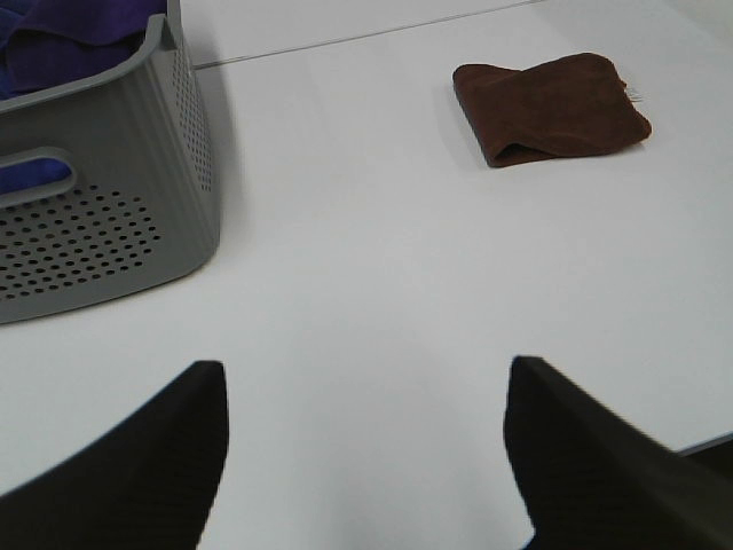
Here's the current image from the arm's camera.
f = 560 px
[request] Need the closer of the point at x=97, y=470 and the point at x=81, y=424 to the camera.
[reply] The point at x=97, y=470.
[request] need distance the point at x=81, y=424 to the point at x=97, y=470
No need to be exact. Say it as you would aloud.
[reply] Three hundred sixty-three millimetres.
[request] Which would the camera see as farther away: the point at x=515, y=115 or the point at x=707, y=330?
[reply] The point at x=515, y=115.
[request] From this vantage point, how far off is the point at x=154, y=345? No need to be exact. Say it as you would aloud.
[reply] Four hundred twenty-nine millimetres.
[request] Depth estimate for the point at x=263, y=363, please. No need to be exact. Say it as you would aloud.
[reply] Four hundred fourteen millimetres.
[request] camera to the point at x=448, y=258 distance pls
No need to be exact. Say it as you would aloud.
[reply] Four hundred sixty-nine millimetres.
[request] How much is the distance from the point at x=263, y=363 to the point at x=154, y=345? No need to be exact. Say it as you would aloud.
[reply] Eighty-seven millimetres.
